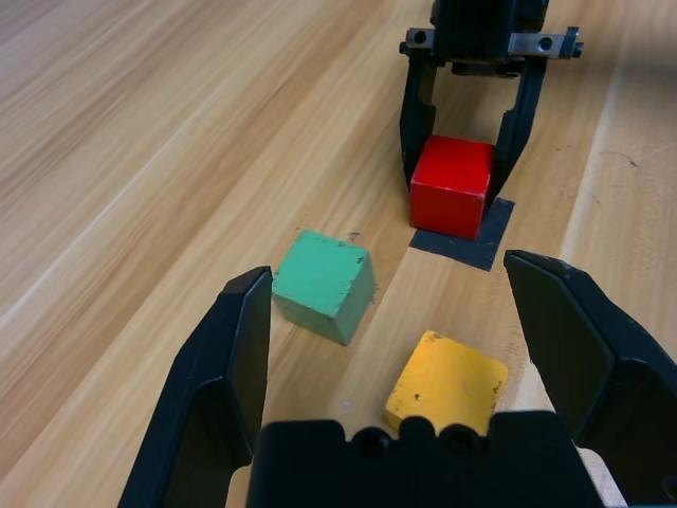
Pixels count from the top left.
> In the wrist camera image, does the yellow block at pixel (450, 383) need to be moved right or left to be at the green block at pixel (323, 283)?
left
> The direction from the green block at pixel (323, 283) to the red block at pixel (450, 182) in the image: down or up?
up
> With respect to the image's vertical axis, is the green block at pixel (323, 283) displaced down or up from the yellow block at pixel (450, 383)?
up
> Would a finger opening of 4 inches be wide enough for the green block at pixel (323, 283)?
Yep
